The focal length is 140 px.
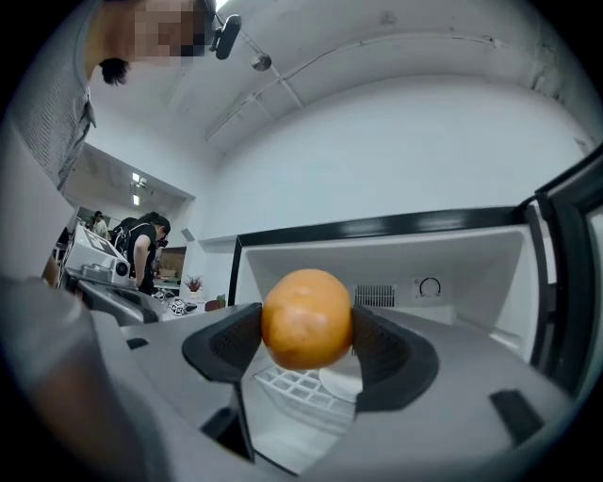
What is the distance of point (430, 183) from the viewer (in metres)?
0.641

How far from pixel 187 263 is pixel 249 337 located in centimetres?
228.5

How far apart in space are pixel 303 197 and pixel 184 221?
2.013 metres

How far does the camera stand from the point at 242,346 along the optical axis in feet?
0.208

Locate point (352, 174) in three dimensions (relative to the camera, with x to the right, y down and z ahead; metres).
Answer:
(0.342, -0.436, 0.918)

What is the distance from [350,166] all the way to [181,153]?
2.466m

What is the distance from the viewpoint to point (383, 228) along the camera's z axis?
0.131 meters

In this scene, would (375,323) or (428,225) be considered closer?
(375,323)

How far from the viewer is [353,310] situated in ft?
0.277

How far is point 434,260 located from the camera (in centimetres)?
15.4

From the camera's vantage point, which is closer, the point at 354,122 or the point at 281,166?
the point at 354,122

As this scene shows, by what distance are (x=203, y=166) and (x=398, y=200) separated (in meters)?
2.751

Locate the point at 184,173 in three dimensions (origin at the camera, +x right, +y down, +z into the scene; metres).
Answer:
(-1.825, -0.966, 1.683)

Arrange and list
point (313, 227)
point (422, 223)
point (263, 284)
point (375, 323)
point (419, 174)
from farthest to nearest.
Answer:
point (419, 174) > point (263, 284) > point (313, 227) > point (422, 223) > point (375, 323)

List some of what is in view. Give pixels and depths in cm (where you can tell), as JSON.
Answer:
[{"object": "white rack", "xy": [288, 386]}, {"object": "orange", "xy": [306, 318], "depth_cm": 7.6}]

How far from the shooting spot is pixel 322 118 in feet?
4.142

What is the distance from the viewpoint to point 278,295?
9.1 centimetres

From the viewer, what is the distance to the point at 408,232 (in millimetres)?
117
